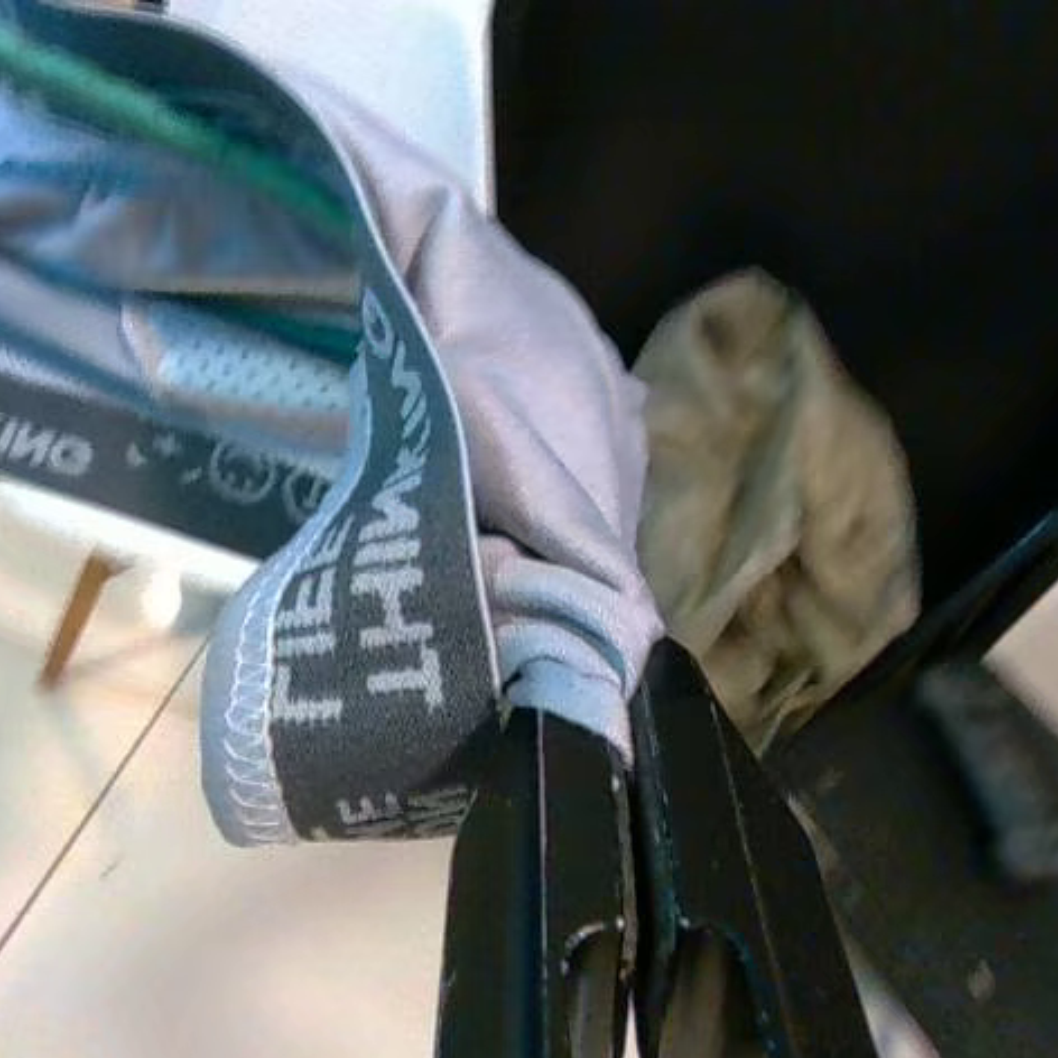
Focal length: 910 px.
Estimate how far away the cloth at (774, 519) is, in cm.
90.8
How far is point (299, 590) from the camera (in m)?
0.105
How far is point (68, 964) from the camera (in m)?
0.867
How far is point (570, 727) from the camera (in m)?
0.082
